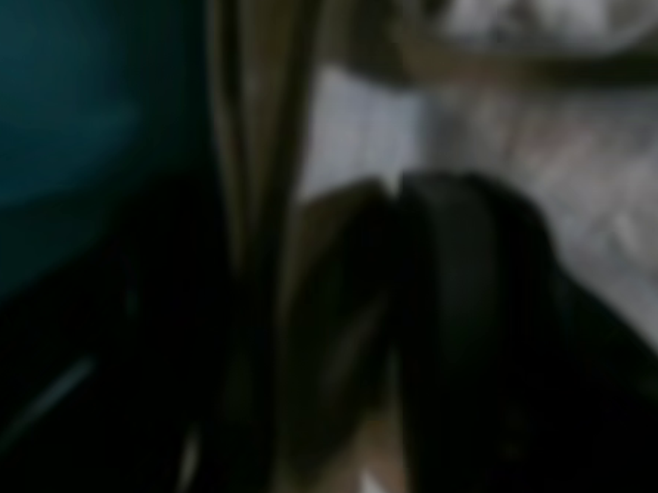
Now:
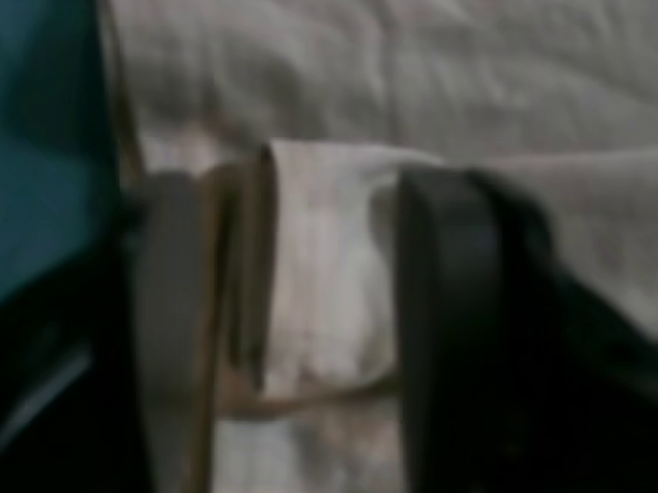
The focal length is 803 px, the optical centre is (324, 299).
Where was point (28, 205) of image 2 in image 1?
out of view
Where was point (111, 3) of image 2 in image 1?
out of view
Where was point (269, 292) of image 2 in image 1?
out of view
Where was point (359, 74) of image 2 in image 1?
out of view
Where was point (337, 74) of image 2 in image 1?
out of view
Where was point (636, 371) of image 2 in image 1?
on the gripper
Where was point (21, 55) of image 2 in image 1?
out of view
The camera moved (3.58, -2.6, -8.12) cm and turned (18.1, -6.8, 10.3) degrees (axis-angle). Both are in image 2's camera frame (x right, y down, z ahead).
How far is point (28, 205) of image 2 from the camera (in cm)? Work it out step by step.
Same point in image 1: out of view, so can't triangulate
Depth ≈ 20.2 cm
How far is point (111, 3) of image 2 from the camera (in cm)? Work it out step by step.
Same point in image 1: out of view, so can't triangulate
Depth ≈ 20.4 cm
